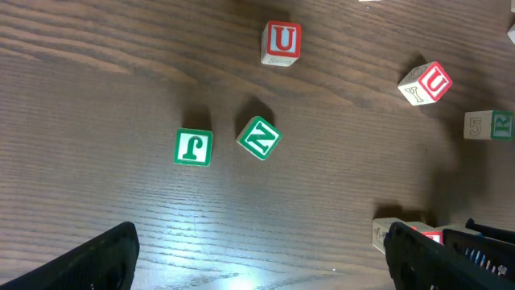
the block at column 426, row 83 lateral side relative to the gripper: right
the block at column 426, row 83 depth: 25cm
approach-axis distance from fingertips to the green-printed cube at column 260, row 137: 14cm
